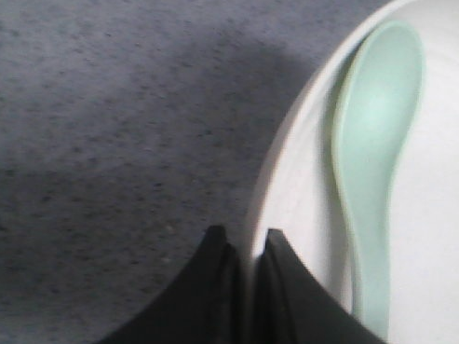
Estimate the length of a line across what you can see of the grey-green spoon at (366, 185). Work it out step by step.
True span ≈ 9.2 cm
Endpoints: (353, 280), (389, 23)
Apparent span = √((389 - 353)² + (280 - 23)²) = 260 px
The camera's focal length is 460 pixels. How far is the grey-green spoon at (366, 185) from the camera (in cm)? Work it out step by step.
Depth = focal length · true span / apparent span = 460 · 9.2 / 260 = 16.3 cm
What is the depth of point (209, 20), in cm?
30.0
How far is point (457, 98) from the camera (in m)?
0.206
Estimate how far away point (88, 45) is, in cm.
24.8
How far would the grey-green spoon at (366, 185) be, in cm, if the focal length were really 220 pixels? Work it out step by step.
Depth = focal length · true span / apparent span = 220 · 9.2 / 260 = 7.8 cm
